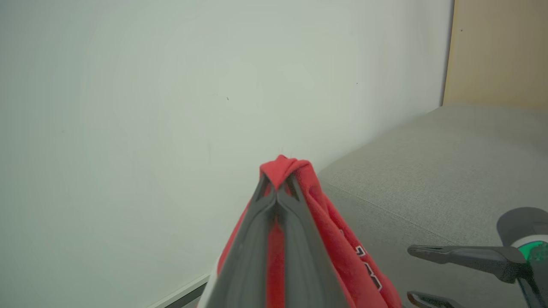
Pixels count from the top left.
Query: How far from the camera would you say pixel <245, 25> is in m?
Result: 0.548
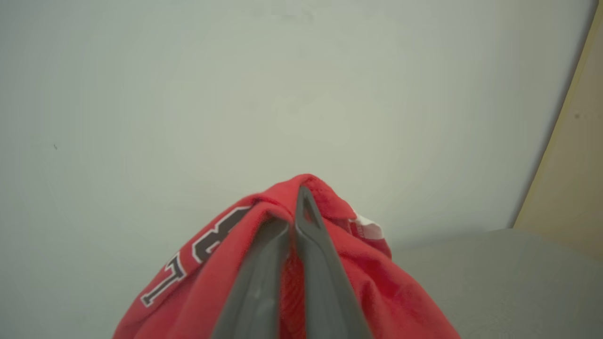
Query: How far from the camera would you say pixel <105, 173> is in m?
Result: 0.398
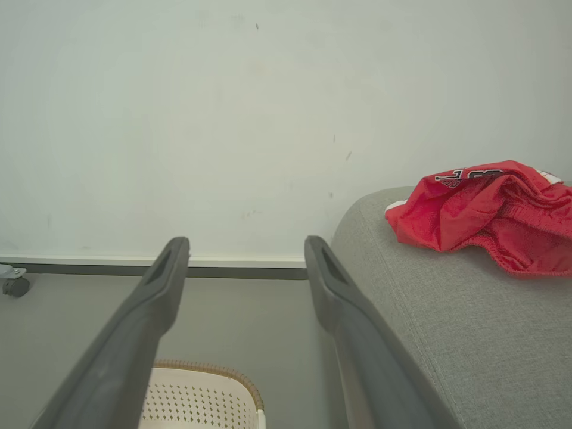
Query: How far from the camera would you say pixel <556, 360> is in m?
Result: 0.211
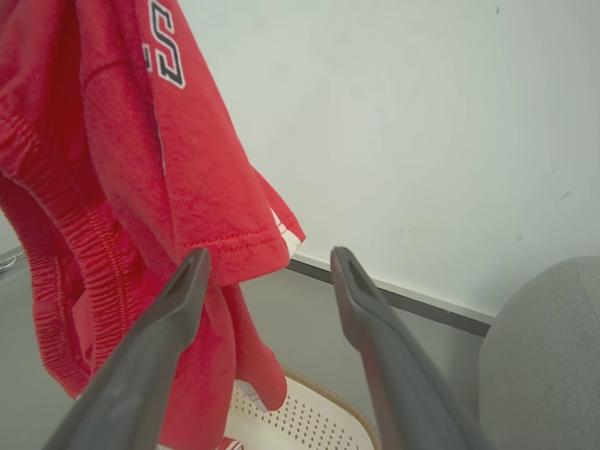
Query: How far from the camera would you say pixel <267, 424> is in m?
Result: 0.464
